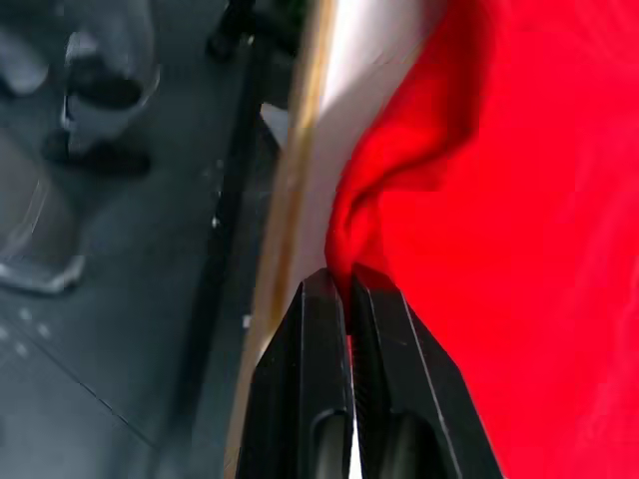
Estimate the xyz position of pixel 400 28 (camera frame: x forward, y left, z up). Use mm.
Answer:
(149, -31, 80)

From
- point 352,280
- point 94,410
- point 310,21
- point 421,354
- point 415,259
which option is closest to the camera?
point 421,354

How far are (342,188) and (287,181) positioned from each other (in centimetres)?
2.0

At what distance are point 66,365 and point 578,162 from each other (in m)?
0.791

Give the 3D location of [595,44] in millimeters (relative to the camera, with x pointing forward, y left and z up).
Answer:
(165, -118, 83)

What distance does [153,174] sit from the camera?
81.7 cm

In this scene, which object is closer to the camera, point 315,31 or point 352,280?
point 352,280

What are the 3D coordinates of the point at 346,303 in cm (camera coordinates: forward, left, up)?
(8.7, -0.6, -1.5)

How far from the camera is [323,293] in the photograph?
0.078 metres

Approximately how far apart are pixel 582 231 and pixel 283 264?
12.3 centimetres

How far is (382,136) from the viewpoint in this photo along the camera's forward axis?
0.126m

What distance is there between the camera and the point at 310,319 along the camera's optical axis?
0.070 m

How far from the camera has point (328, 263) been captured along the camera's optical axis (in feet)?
0.317

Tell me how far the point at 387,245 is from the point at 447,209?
0.080ft

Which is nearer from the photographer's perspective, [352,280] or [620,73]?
[352,280]

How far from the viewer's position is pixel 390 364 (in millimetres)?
62

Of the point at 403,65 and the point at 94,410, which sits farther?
the point at 94,410

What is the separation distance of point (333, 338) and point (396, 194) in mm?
65

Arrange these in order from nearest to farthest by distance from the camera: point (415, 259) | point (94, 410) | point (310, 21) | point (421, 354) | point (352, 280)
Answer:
1. point (421, 354)
2. point (352, 280)
3. point (415, 259)
4. point (310, 21)
5. point (94, 410)

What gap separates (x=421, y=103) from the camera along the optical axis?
0.439 ft

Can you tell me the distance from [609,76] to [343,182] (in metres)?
0.138

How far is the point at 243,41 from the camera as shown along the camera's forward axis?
888 millimetres

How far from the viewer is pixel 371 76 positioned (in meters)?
0.143
